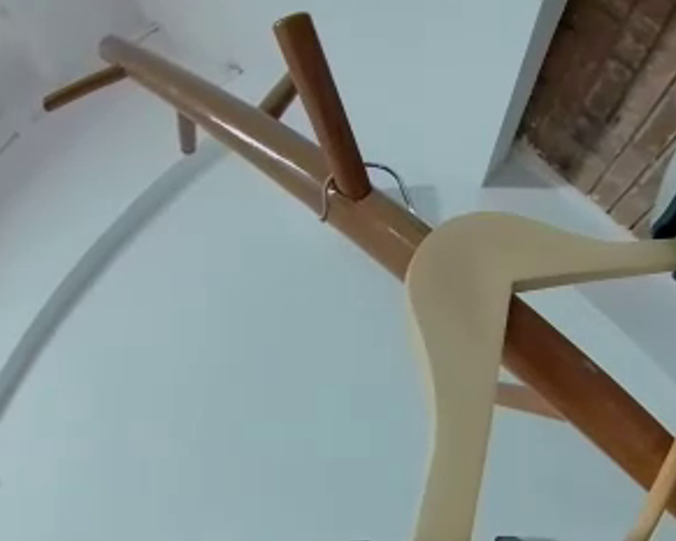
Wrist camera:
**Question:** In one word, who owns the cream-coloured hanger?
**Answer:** Unknown

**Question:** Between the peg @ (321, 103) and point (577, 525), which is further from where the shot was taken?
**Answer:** point (577, 525)

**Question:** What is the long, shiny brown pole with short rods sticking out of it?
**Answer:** It's a wooden coat stand.

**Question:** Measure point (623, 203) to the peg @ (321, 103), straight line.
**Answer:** 698 mm

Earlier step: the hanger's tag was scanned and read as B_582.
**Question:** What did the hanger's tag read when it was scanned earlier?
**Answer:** It read B_582.

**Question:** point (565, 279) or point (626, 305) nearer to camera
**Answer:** point (565, 279)

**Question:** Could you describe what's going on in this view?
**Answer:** A brown wooden coat stand with several pegs runs diagonally across the view, seen at a tilt against a pale wall. A pale clothes hanger is in front of it, with a metal hook looped around the pole near one of the pegs. Part of a brown plank-like surface shows in the top right corner.

